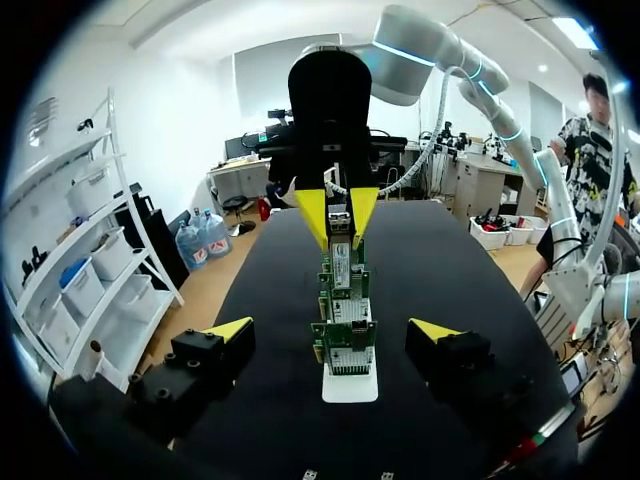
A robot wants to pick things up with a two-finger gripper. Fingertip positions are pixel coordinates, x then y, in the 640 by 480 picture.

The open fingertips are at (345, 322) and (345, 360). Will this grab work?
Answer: Yes

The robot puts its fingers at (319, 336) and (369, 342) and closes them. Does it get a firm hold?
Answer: No

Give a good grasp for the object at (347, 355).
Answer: [[308, 340], [380, 336]]

